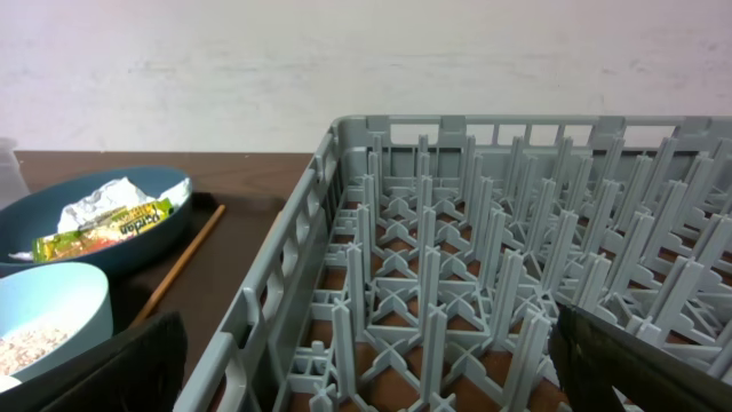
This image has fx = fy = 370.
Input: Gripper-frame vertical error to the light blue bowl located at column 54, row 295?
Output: 12.7 centimetres down
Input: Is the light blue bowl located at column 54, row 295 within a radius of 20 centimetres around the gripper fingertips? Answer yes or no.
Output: No
